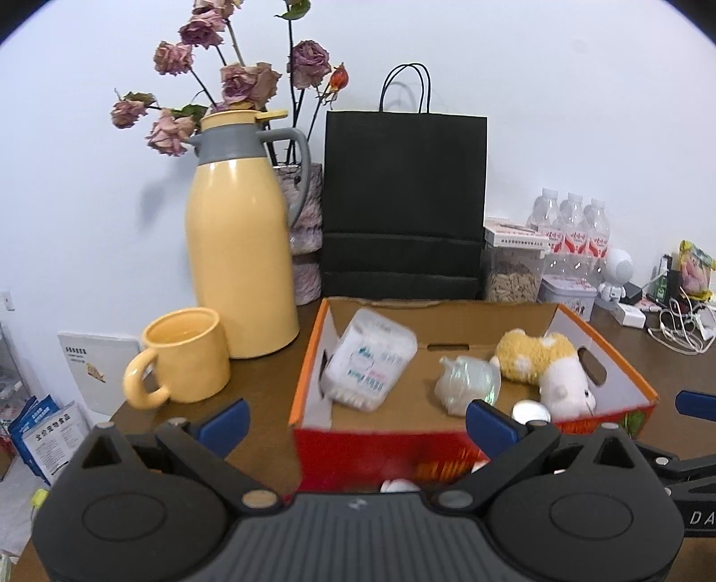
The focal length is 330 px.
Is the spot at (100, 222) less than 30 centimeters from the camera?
no
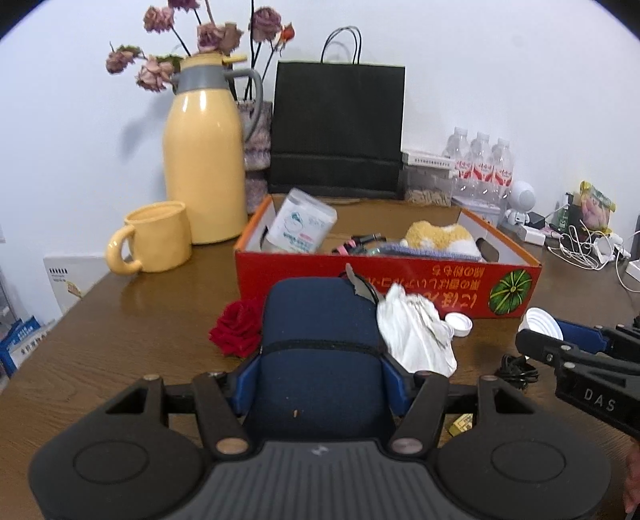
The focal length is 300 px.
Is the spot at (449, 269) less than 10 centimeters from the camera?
no
